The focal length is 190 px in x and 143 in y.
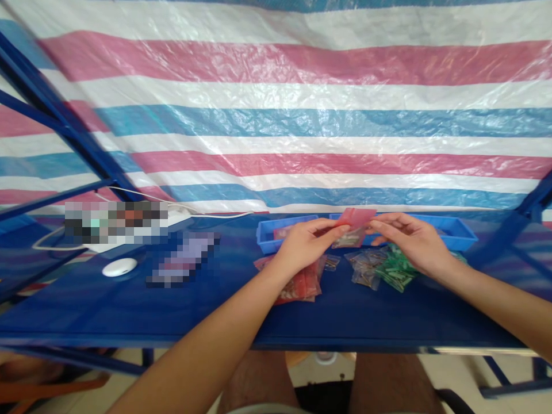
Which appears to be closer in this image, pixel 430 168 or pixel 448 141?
pixel 448 141

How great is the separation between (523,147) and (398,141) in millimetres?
280

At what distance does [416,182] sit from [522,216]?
1.075ft

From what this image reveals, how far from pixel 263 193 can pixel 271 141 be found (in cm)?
18.3

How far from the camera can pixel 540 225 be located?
39.2 centimetres

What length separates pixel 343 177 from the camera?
52.2cm

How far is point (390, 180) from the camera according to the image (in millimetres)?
497

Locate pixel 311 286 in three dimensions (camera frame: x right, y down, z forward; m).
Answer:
(0.059, 0.172, 0.297)

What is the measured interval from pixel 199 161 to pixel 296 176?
0.269 meters

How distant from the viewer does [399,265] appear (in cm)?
30.7

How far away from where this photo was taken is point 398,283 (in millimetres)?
283

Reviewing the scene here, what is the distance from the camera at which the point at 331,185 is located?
53.5cm

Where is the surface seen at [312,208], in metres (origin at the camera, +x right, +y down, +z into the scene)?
(0.118, 0.007, 0.585)

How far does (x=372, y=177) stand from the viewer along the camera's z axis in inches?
19.79

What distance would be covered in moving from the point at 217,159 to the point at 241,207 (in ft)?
0.731

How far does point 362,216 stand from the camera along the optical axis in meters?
0.316

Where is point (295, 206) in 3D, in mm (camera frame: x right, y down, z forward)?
(63, -1, 590)

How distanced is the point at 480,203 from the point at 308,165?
1.783 ft

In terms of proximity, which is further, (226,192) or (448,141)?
(226,192)

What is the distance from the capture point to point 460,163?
0.419 meters
